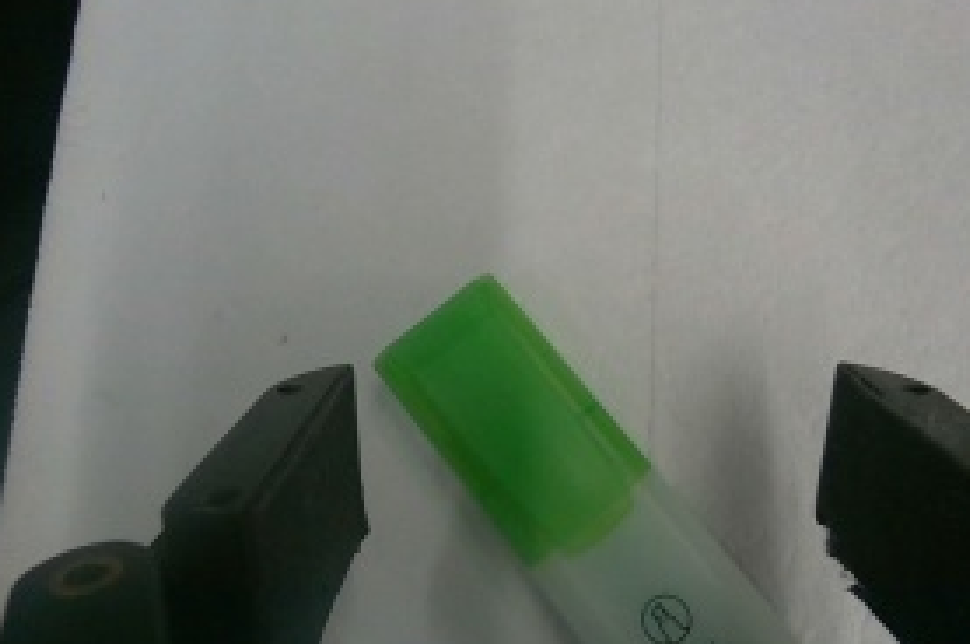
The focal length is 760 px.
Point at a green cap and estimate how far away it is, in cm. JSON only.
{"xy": [523, 432], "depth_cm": 11.2}
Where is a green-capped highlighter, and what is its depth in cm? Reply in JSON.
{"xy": [681, 631], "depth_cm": 10.6}
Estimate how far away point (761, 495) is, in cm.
12.5
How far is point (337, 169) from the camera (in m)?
0.136
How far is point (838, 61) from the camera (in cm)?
13.6
